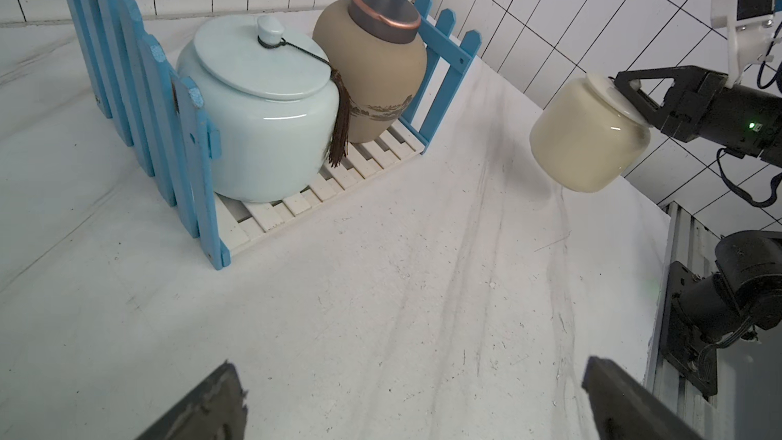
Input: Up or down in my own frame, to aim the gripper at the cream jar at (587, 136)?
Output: down
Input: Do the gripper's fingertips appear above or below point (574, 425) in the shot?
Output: Above.
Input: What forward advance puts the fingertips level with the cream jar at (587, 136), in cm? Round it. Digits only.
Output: 32
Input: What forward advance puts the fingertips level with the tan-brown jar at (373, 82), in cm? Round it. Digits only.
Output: 28
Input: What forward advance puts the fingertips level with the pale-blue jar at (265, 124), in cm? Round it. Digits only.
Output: 17
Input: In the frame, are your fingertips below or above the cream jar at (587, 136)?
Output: Below.
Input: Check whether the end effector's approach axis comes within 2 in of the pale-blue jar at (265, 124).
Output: No.
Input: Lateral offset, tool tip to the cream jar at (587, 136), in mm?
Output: right: 212
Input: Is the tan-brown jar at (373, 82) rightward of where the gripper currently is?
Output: No.
